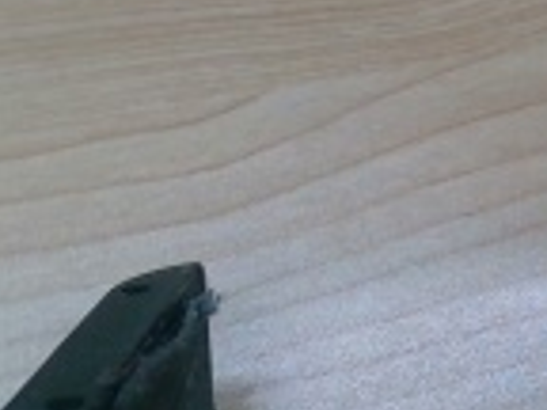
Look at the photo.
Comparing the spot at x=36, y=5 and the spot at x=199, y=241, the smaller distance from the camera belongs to the spot at x=199, y=241.
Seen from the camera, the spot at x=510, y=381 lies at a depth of 10.7 centimeters.
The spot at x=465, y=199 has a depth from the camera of 12.4 centimeters.
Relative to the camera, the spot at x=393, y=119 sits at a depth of 13.4 centimeters.
